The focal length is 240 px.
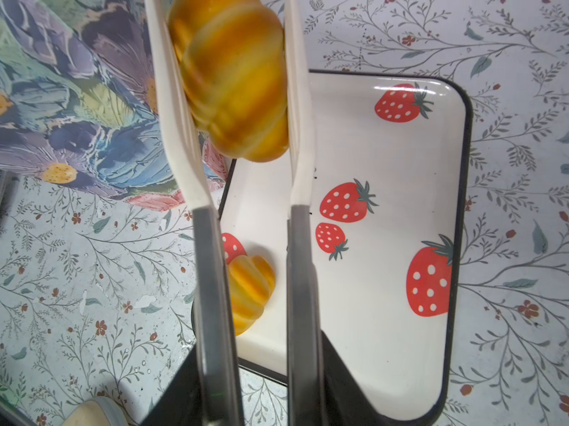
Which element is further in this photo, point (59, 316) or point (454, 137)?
point (59, 316)

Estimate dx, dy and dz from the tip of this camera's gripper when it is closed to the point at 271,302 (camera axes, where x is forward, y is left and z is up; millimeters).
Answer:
(185, 7, -50)

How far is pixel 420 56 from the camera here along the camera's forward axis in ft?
1.07

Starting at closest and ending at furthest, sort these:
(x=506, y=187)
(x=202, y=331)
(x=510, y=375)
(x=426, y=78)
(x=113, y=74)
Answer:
1. (x=202, y=331)
2. (x=113, y=74)
3. (x=510, y=375)
4. (x=506, y=187)
5. (x=426, y=78)

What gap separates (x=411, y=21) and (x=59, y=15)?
0.40m

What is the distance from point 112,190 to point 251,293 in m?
0.17

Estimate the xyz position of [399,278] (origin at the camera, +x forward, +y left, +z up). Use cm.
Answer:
(27.0, -12.2, -6.5)

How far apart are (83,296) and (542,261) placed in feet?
1.80

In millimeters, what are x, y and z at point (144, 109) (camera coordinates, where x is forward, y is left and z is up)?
(170, 106, 74)

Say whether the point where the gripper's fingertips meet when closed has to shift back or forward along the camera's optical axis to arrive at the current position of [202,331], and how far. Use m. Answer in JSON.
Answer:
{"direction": "back", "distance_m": 0.030}

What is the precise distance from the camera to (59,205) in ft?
1.17

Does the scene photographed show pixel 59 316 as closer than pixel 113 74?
No

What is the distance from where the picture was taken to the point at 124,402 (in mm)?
282

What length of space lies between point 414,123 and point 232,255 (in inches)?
10.64

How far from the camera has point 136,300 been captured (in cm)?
30.7

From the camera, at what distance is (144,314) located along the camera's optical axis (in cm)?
30.1

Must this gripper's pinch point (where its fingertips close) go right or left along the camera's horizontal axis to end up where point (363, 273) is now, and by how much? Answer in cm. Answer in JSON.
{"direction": "right", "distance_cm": 9.5}

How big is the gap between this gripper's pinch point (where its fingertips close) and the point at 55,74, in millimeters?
179

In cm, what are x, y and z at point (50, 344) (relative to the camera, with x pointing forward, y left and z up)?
(31.0, 33.0, -17.3)

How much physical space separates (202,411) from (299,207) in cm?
6.0

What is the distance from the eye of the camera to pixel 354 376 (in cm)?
25.6

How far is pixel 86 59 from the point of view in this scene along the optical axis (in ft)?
0.42

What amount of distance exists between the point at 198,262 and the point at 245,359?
24.7 centimetres

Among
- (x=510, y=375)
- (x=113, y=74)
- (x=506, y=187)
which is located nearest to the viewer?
(x=113, y=74)

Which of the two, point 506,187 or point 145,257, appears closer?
point 506,187

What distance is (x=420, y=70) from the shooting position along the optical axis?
1.053 ft

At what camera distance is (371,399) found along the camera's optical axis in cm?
24.9
